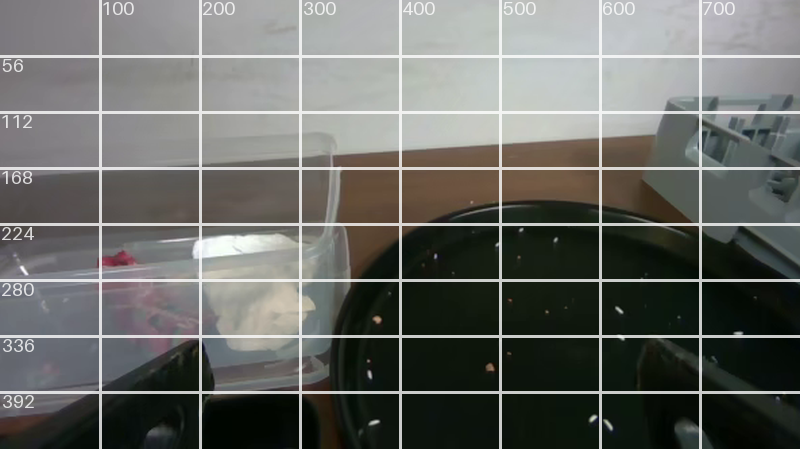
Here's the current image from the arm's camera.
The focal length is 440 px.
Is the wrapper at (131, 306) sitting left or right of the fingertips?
left
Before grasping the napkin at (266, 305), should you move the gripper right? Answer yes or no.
no
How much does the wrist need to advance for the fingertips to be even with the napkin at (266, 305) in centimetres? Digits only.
14.1
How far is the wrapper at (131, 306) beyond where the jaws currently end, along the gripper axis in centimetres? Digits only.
12.4
